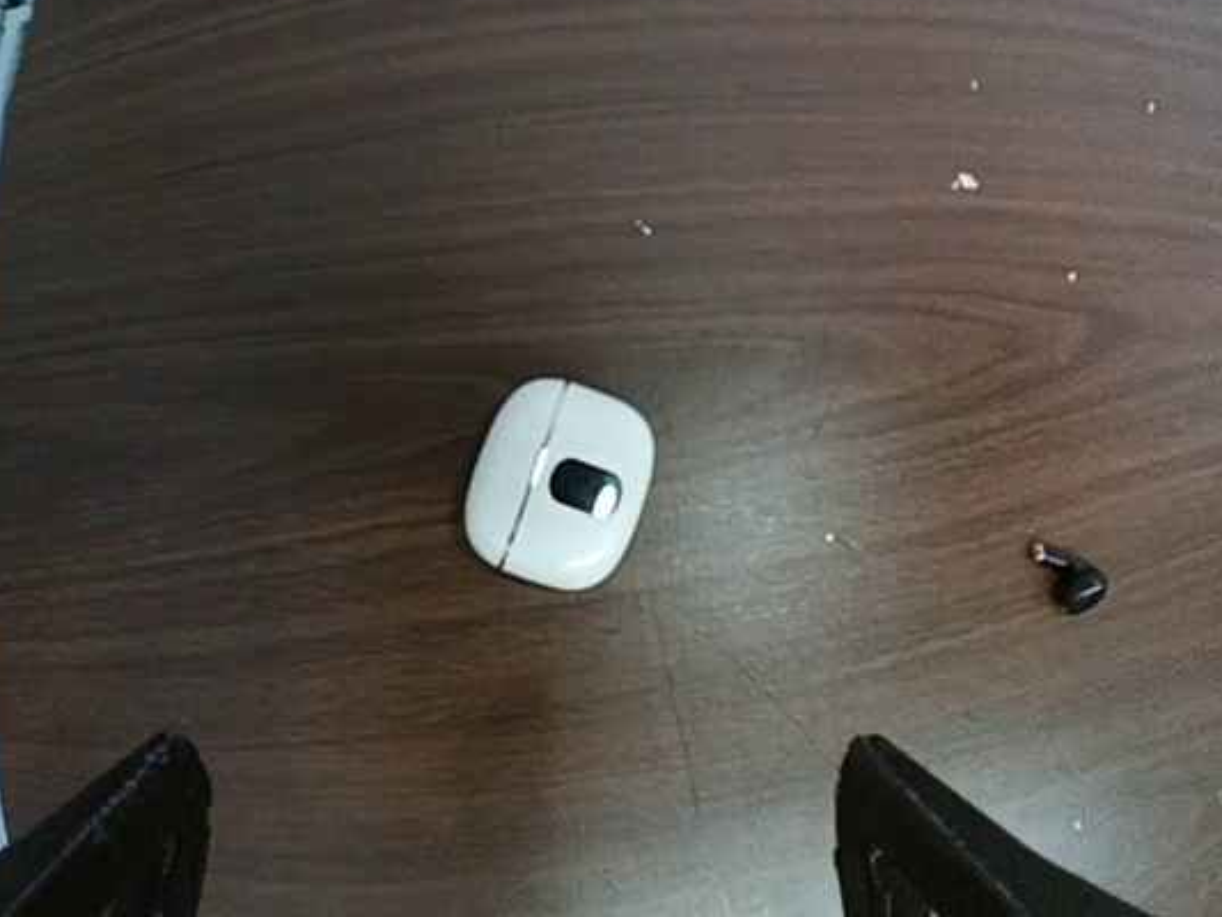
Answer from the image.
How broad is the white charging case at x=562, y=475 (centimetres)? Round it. 4 centimeters
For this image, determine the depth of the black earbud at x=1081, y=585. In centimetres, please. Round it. 20 centimeters
